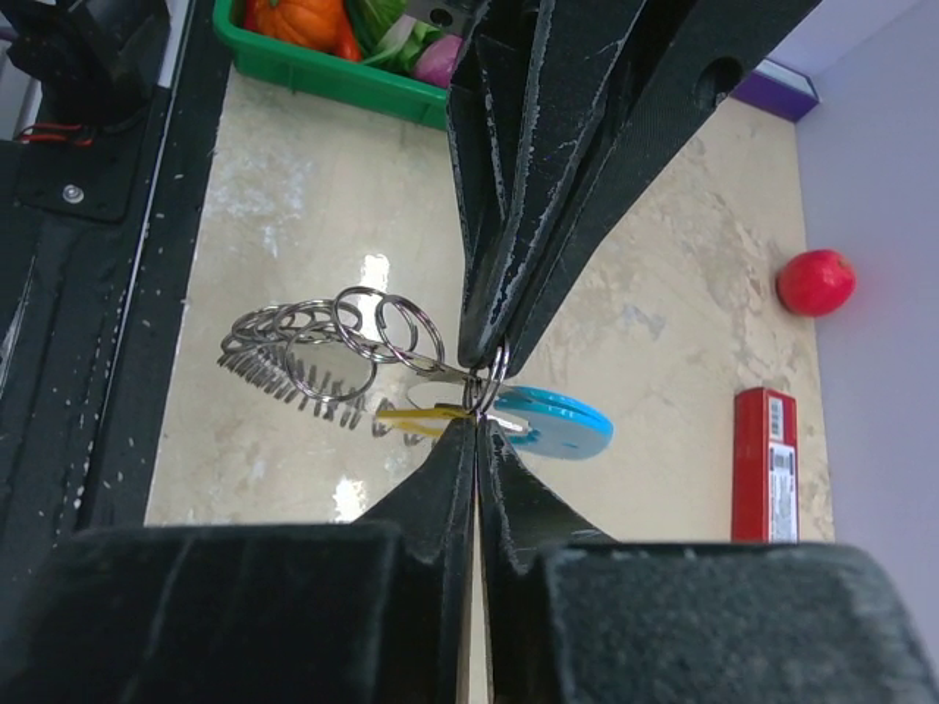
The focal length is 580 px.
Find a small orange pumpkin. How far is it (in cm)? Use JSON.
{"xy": [304, 22], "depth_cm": 46.5}
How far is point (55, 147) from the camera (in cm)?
43.6
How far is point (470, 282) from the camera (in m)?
0.148
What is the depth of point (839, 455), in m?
0.669
